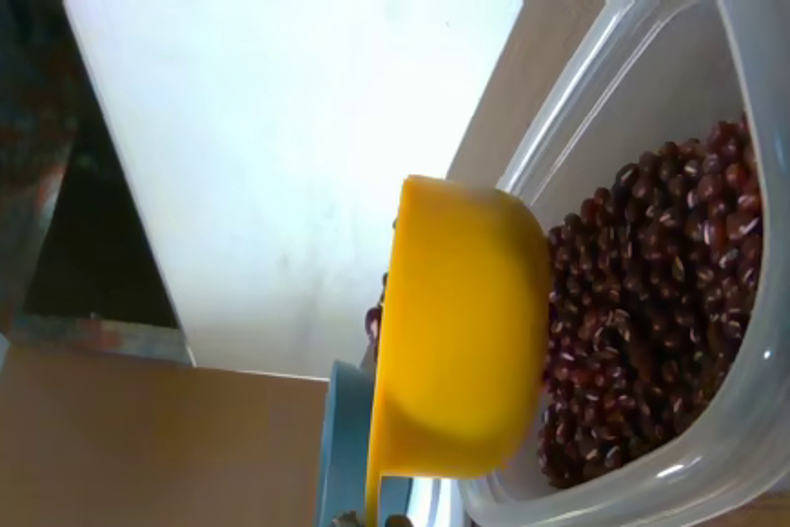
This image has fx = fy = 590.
teleop here, will the yellow scoop fit between the pads at 6.4cm open? Yes or no?

Yes.

The yellow scoop — real length in cm? A rough figure will do. Leave out the unit.

5

Distance of the yellow scoop from the lens in cm? A rough figure will do. Leave out the unit.

10

